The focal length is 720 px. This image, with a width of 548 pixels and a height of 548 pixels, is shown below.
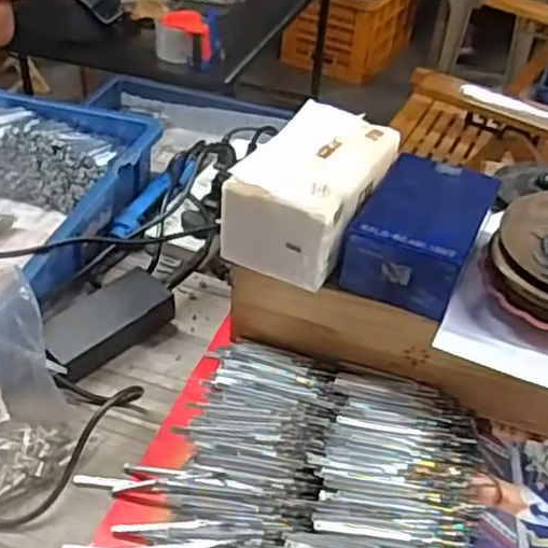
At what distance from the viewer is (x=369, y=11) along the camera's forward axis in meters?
2.311

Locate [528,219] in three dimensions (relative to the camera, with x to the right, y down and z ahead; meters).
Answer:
(0.206, -0.043, 0.615)

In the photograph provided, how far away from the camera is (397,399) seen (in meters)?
0.613

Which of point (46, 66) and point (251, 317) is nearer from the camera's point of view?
point (251, 317)

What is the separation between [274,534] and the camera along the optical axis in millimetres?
505

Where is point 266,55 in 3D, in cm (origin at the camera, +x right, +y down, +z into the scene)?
(-3.1, -72.0, 248.9)

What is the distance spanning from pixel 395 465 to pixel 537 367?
130mm

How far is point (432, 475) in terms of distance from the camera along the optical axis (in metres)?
0.560

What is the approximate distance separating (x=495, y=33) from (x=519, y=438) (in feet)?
6.125

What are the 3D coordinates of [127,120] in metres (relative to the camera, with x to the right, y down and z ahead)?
(-0.173, -0.180, 0.859)

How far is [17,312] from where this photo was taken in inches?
21.36

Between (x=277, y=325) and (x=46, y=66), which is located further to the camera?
(x=46, y=66)

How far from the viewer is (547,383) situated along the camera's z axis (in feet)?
1.809

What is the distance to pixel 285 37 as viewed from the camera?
2.443 metres

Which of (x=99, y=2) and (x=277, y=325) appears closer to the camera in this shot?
(x=277, y=325)

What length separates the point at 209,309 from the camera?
723mm

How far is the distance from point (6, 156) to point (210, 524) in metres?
0.498

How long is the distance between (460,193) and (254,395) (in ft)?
0.778

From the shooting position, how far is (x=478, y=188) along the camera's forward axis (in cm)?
62.5

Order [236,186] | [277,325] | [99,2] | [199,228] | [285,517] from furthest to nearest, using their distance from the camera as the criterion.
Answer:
[99,2] → [199,228] → [277,325] → [236,186] → [285,517]

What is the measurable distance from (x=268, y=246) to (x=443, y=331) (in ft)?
0.503

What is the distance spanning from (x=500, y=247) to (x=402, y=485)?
200 millimetres

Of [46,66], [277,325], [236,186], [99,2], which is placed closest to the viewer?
[236,186]
